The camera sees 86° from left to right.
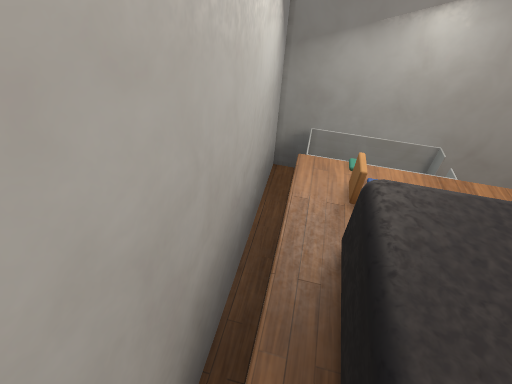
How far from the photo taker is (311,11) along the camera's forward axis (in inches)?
97.99

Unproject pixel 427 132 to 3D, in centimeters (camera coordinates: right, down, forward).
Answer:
(183.7, -63.7, 292.7)

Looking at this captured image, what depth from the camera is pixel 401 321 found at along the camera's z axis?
823 mm

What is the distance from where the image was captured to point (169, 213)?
0.89 m

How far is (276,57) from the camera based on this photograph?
233.9 centimetres

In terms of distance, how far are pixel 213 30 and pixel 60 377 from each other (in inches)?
41.56

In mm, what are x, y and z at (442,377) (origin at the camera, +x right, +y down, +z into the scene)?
(484, 482, 709)

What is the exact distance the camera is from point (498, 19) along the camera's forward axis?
2.23m

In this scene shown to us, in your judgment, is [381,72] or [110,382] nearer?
[110,382]

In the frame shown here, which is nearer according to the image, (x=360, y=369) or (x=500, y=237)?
(x=360, y=369)

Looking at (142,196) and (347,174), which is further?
(347,174)

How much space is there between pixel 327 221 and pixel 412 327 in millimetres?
1093

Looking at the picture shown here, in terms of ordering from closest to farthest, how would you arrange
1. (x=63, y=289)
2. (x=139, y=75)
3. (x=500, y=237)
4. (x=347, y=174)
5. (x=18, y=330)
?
1. (x=18, y=330)
2. (x=63, y=289)
3. (x=139, y=75)
4. (x=500, y=237)
5. (x=347, y=174)

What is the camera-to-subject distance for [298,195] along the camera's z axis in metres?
2.07

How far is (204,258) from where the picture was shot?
137.5cm

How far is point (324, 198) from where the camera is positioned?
2.06 metres

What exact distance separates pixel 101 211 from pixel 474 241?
4.207 feet

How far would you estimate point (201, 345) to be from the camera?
1657mm

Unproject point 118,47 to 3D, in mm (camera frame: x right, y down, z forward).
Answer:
(-270, -283, 536)

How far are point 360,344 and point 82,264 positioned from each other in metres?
0.89

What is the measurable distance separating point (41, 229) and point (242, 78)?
4.002 feet

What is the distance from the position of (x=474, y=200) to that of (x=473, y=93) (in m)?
1.98

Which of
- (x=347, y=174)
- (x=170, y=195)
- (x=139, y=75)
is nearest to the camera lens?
(x=139, y=75)
